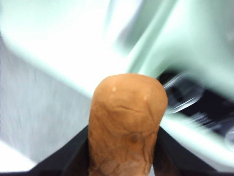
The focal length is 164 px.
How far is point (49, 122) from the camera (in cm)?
29.2
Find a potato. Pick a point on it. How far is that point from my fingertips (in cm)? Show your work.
Where the fingertips would meet: at (121, 127), depth ≈ 12.3 cm
Potato: at (126, 124), depth ≈ 8.9 cm
Forward = object depth − fingertip depth = 8.9 − 12.3 = -3.4 cm
Right of the fingertips ≈ 0.2 cm
Down from the fingertips ≈ -0.9 cm
Total distance = √(forward² + right² + down²) = √((-3.4)² + 0.2² + (-0.9)²) = 3.5 cm
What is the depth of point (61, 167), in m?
0.069
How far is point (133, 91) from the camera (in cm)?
9.1
